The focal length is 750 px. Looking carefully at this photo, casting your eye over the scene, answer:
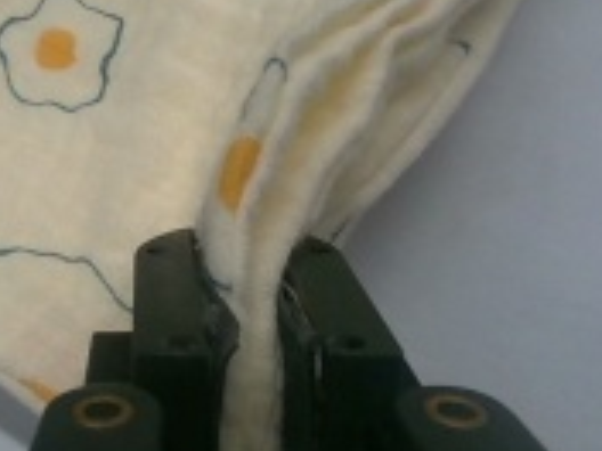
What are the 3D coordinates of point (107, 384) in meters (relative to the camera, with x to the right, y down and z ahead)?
(-0.019, 0.016, 0.072)

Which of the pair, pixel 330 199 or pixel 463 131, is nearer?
pixel 330 199

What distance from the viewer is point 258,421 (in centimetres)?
8.7

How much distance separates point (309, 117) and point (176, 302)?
0.034 metres

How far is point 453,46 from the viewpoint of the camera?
124 mm

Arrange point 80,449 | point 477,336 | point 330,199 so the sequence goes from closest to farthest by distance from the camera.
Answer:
point 80,449, point 330,199, point 477,336

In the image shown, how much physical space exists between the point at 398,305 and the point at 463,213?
0.021 metres

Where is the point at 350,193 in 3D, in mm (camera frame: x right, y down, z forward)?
(7, -5, 111)

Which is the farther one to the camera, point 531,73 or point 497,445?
point 531,73

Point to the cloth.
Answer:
(128, 80)

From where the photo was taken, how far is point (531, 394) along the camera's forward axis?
126 mm

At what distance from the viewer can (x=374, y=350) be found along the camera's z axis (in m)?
0.076

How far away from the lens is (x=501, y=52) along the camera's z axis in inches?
6.05

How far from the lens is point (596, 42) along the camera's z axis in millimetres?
152

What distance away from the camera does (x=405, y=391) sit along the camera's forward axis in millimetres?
77

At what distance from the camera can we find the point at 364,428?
77 millimetres

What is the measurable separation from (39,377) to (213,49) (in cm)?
6.1

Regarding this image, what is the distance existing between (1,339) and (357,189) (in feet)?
0.192
